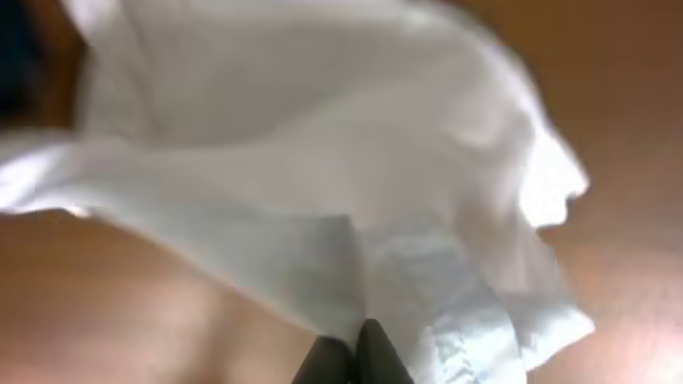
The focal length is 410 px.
Operator: With point [581, 24] as zero, what's the depth of point [240, 20]?
Robot: 9.0 cm
Operator: How far from the camera would you say point [6, 292] is?
Robot: 62.2 cm
Operator: Next, the distance between point [61, 350] and point [240, 20].
Robot: 54.5 cm
Operator: Please tell me the depth of point [651, 161] as seen from the camera.
Robot: 30.0 cm
Operator: Tell me the distance from the viewpoint to point [61, 350].
Robot: 59.8 cm
Operator: How far off is point [633, 284] from point [581, 24]?
Robot: 21.0 cm
